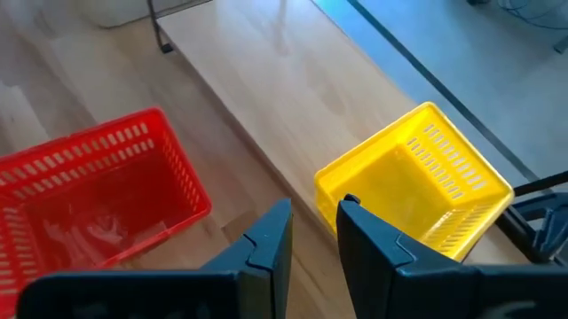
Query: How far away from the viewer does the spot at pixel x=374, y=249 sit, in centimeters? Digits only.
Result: 7
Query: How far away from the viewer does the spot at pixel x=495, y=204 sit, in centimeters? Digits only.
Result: 26
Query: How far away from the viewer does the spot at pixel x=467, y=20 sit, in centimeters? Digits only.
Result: 203
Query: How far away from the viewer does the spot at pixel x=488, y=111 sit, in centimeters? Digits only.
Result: 169
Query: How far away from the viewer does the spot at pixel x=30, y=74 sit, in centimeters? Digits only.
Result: 31
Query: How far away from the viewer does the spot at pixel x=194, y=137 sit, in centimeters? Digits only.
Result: 32
